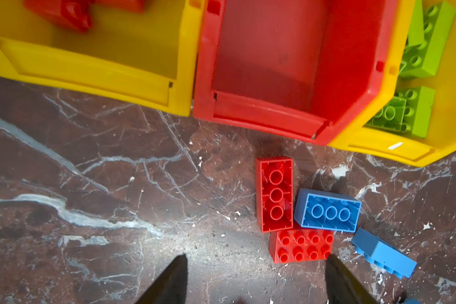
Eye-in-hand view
If a crop mistakenly cut the blue lego at (380, 253) out of the photo, which half was removed, right or left?
right
Where should a robot be, left or right of the red container at (297, 21), to push it away from the side edge of the picture it's nearest?
right
If something struck the blue lego at (380, 253) on its right as seen in the photo, would the blue lego at (380, 253) move toward the middle or the edge of the frame?
the middle
If rows were numbered upward starting from the bottom edge, which of the red lego at (272, 169) or the blue lego at (380, 253) would be in a higher-numbered row?
the red lego
